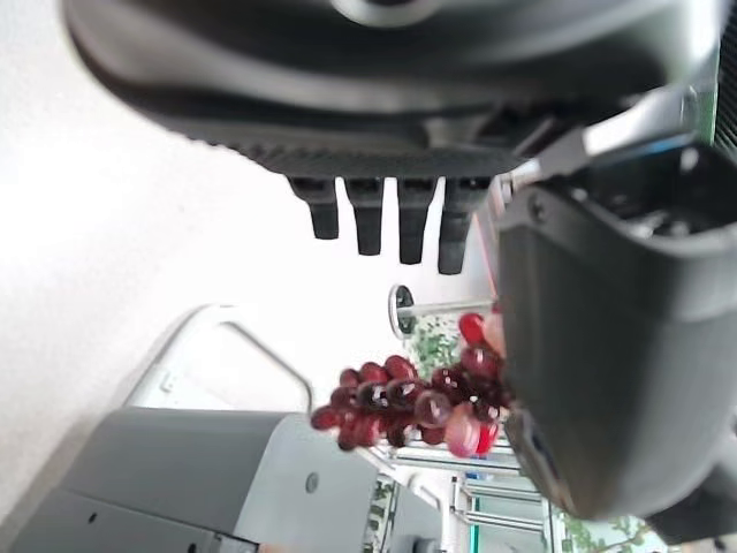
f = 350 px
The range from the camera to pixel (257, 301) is 93.8 centimetres.
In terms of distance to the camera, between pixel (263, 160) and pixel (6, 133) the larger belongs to pixel (6, 133).
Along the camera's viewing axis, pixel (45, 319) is 54.7 centimetres out.
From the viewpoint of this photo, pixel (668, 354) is 4.8 centimetres away.
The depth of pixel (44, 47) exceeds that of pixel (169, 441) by 10.4 centimetres.
